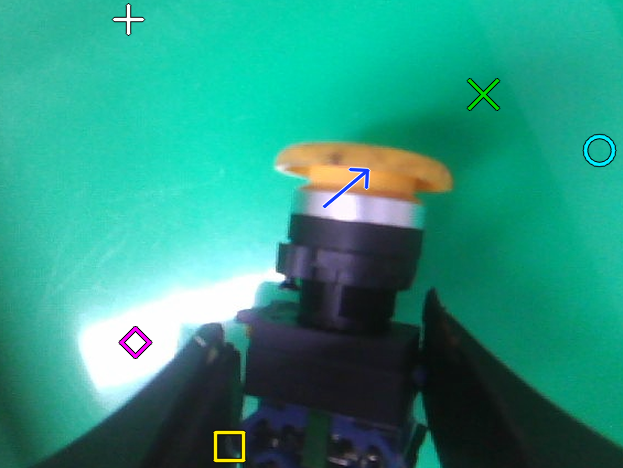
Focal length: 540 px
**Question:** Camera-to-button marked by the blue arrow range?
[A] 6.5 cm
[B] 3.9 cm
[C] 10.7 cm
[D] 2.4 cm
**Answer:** [C]

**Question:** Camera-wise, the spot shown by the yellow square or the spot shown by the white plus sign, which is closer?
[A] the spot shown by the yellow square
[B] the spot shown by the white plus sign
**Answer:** [A]

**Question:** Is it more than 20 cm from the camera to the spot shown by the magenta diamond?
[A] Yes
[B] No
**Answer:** [B]

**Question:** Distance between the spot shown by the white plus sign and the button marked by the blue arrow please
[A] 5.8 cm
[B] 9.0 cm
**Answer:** [B]

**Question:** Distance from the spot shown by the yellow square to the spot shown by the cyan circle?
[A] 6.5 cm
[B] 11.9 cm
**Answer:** [B]

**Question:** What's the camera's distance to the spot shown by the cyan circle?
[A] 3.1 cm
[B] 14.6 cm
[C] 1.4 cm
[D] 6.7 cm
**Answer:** [B]

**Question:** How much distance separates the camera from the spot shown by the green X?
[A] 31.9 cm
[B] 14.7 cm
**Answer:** [B]

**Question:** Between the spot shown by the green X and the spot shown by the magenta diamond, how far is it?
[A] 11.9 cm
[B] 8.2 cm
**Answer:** [A]

